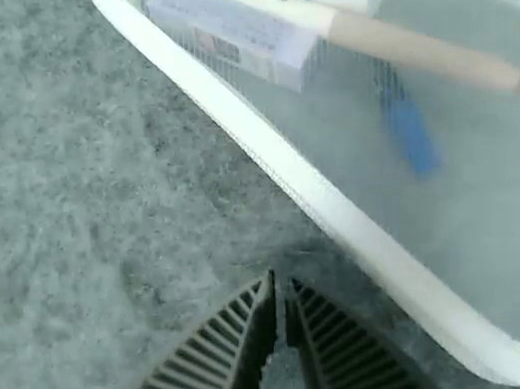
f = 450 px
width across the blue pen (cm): 1.3
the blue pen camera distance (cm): 16.0
